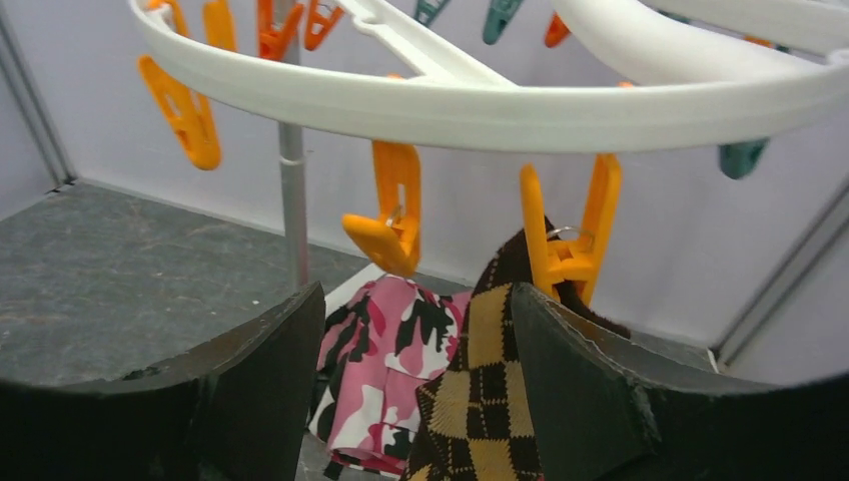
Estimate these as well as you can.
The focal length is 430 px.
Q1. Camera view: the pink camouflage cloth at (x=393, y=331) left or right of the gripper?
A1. left

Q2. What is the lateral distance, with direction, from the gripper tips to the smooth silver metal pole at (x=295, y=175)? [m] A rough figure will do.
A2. left: 0.12

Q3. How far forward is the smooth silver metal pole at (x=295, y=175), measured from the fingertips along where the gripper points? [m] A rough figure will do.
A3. 0.23

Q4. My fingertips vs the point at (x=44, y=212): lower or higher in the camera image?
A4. lower

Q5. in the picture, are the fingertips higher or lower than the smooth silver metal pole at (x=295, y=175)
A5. lower

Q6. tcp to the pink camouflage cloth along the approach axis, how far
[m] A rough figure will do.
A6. 0.17

